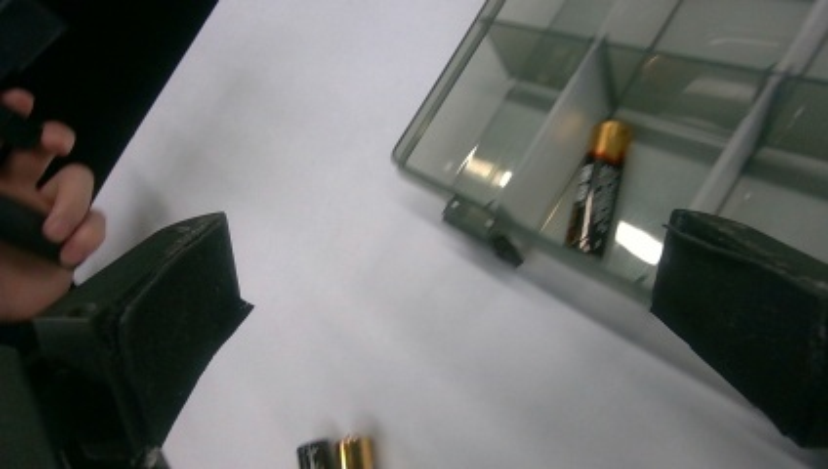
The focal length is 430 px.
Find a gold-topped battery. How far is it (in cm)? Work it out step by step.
Position in the image: (610, 133)
Endpoints: (603, 158), (617, 121)
Apparent span = sqrt((617 - 603)^2 + (158 - 121)^2) = 40 px
Physical span ≈ 1.4 cm
Distance from the camera = focal length * physical span / apparent span = 430 * 1.4 / 40 = 15.1 cm
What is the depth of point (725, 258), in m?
0.071
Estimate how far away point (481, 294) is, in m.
0.170
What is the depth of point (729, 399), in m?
0.124
